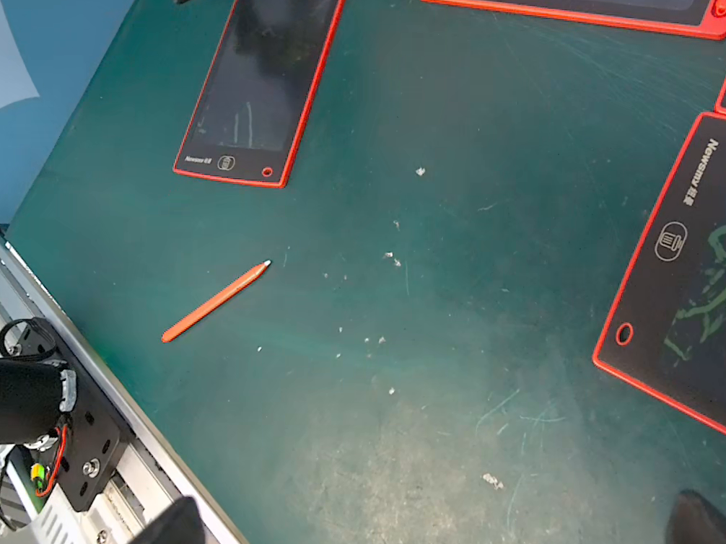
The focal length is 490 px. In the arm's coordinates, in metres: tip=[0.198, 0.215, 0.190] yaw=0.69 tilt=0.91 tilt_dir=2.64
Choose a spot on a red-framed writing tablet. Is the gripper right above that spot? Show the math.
Red-framed writing tablet: at (267, 66)
Where the gripper would land: (584, 486)
Gap right in the picture ~ -0.250 m
Gap up in the picture ~ 0.327 m
Picture right, in the arm's axes = (cos(yaw), sin(yaw)) = (cos(0.69), sin(0.69)) = (0.771, 0.637)
Picture up, in the arm's axes = (-sin(yaw), cos(yaw)) = (-0.637, 0.771)
Move = gap right * picture right + gap up * picture up = -0.250 * (0.771, 0.637) + 0.327 * (-0.637, 0.771) = (-0.401, 0.093) m
Target = tip + move = (0.198, 0.215) + (-0.401, 0.093) = (-0.203, 0.308) m
Length of the move = sqrt((-0.401)**2 + 0.093**2) = 0.412 m
Lined up (within 0.02 m)? 0.412 >= 0.02, so no
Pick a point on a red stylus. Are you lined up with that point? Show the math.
Red stylus: at (215, 301)
Where the gripper would land: (584, 486)
Gap right in the picture ~ -0.278 m
Gap up in the picture ~ 0.120 m
Picture right, in the arm's axes = (cos(yaw), sin(yaw)) = (cos(0.69), sin(0.69)) = (0.771, 0.637)
Picture up, in the arm's axes = (-sin(yaw), cos(yaw)) = (-0.637, 0.771)
Move = gap right * picture right + gap up * picture up = -0.278 * (0.771, 0.637) + 0.120 * (-0.637, 0.771) = (-0.291, -0.085) m
Target = tip + move = (0.198, 0.215) + (-0.291, -0.085) = (-0.093, 0.130) m
Length of the move = sqrt((-0.291)**2 + (-0.085)**2) = 0.303 m
Lined up (within 0.02 m)? 0.303 >= 0.02, so no
